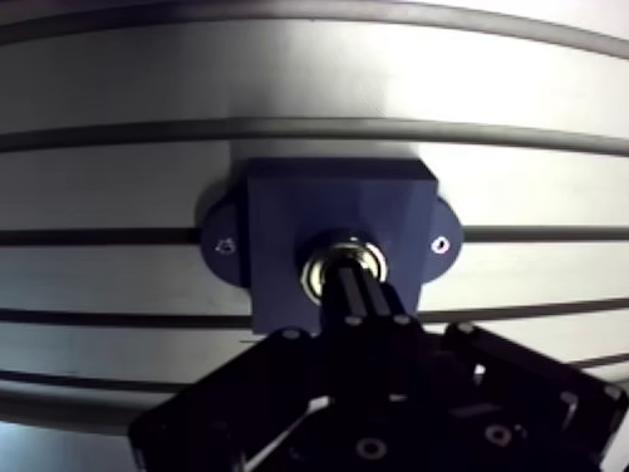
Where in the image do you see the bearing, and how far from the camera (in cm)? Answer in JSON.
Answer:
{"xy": [343, 249], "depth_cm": 18.7}

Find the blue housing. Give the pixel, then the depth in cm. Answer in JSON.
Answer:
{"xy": [293, 207], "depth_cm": 18.5}

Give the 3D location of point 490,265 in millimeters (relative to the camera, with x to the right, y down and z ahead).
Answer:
(91, 15, 237)

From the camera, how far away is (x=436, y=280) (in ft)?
0.780

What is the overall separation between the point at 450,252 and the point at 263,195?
0.093 m

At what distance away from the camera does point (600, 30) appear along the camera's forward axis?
0.181m

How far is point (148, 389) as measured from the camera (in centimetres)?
26.3

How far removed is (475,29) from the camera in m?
0.186

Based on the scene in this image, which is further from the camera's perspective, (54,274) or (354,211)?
(54,274)

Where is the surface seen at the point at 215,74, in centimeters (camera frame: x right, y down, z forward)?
(-3.9, -6.4, 18.1)

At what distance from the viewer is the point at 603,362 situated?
29.0 cm

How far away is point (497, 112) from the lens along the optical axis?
19.7cm

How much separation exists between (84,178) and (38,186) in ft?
0.082

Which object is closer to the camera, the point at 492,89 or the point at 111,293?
the point at 492,89

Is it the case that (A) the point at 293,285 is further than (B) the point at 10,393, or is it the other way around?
(B) the point at 10,393

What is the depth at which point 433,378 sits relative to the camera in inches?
4.15

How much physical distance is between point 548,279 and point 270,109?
0.174 metres

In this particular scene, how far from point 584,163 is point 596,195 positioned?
22mm

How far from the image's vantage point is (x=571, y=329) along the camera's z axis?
267mm
